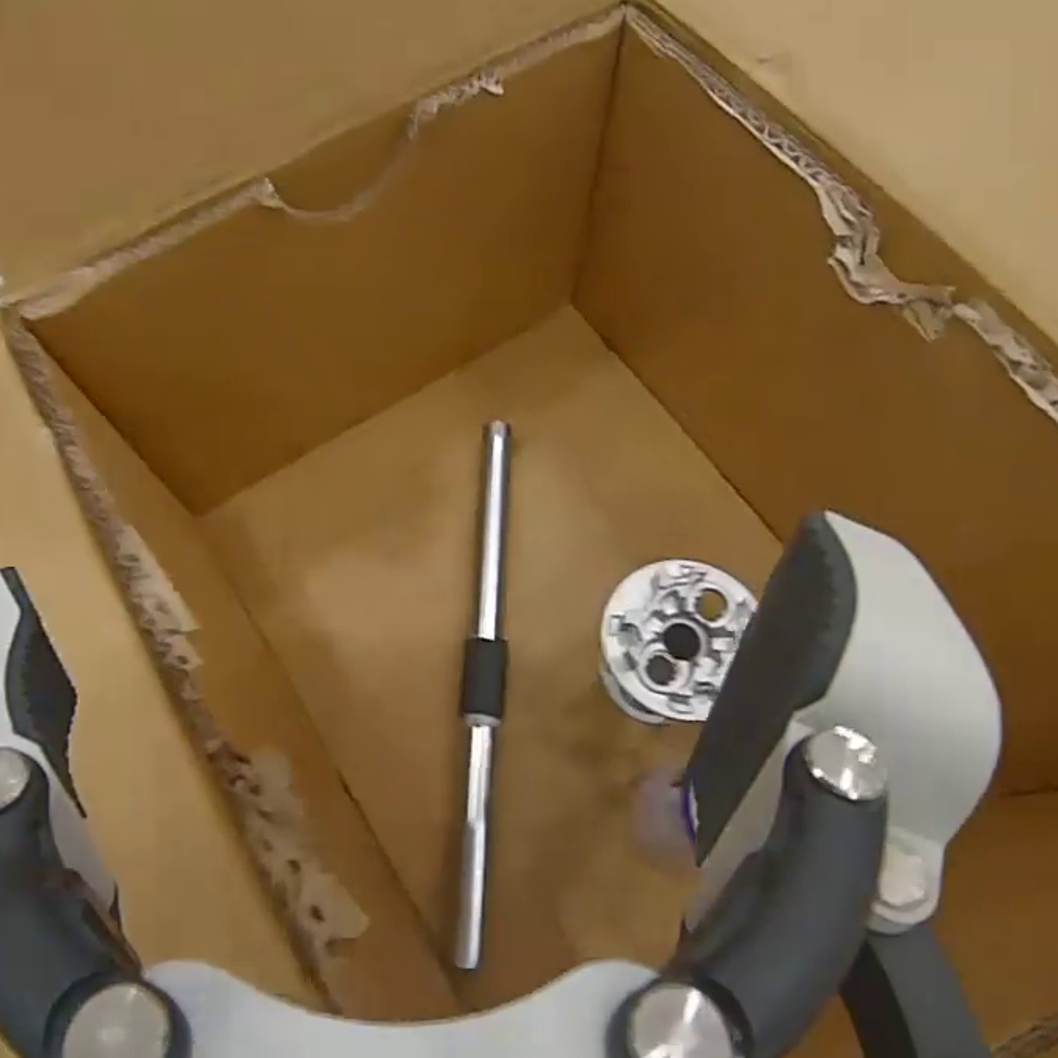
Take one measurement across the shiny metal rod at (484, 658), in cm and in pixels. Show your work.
True span: about 22.1 cm
Endpoints: (465, 969), (499, 421)
Span in pixels = sqrt((499 - 465)^2 + (969 - 421)^2) = 549 px
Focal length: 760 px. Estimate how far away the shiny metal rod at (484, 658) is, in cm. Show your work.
Depth = focal length * true span / span in pixels = 760 * 22.1 / 549 = 30.6 cm
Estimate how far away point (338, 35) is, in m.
0.231
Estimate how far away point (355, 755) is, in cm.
31.9
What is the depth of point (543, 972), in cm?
28.6
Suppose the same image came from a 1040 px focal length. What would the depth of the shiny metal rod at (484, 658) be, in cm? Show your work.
Depth = focal length * true span / span in pixels = 1040 * 22.1 / 549 = 41.9 cm
